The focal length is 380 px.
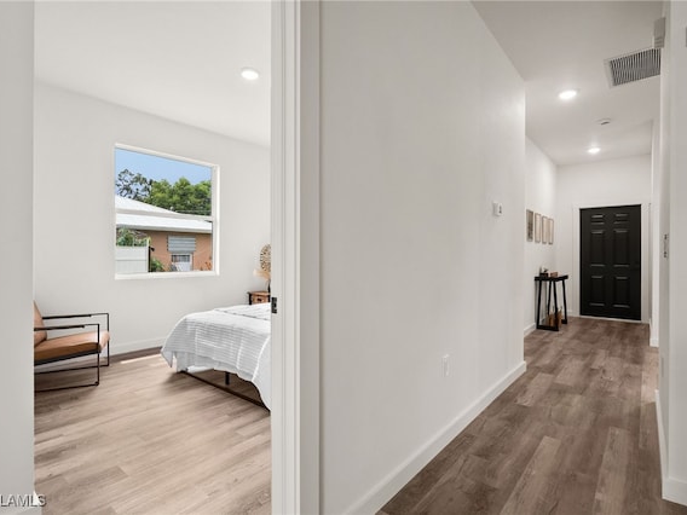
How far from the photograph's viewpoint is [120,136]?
4.18 meters

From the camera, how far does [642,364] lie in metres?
3.76

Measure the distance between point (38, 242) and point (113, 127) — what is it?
4.62 ft

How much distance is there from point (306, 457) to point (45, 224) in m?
3.72

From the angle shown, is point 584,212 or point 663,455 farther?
point 584,212

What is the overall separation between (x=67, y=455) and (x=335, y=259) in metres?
1.99

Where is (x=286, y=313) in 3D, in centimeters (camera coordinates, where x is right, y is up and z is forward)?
(-20, -20, 132)

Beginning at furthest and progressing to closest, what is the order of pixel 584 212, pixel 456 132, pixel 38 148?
1. pixel 584 212
2. pixel 38 148
3. pixel 456 132

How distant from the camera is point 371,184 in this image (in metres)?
1.64

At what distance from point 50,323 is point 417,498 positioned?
383cm

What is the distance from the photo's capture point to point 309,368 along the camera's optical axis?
1.33 m

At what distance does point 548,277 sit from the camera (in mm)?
5583

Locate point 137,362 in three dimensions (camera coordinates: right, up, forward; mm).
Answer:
(-2119, -1076, 3928)

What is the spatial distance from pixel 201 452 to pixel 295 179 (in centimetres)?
174

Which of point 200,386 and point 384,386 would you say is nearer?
point 384,386

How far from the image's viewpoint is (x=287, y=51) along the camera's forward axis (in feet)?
4.31

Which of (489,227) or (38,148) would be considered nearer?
(489,227)

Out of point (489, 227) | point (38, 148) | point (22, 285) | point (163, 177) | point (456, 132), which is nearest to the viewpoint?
point (22, 285)

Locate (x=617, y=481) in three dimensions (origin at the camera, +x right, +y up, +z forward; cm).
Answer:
(133, -109, 182)

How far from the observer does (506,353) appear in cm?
314

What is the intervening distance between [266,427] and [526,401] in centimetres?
190

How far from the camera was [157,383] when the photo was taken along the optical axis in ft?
10.8

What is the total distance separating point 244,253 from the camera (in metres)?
5.51
